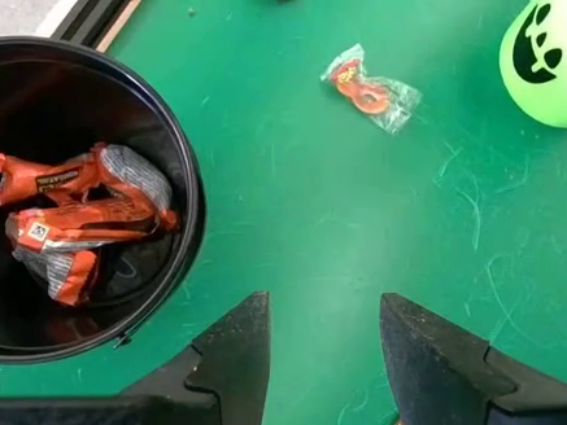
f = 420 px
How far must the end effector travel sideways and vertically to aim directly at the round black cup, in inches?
left 6.0 inches, up 1.9 inches

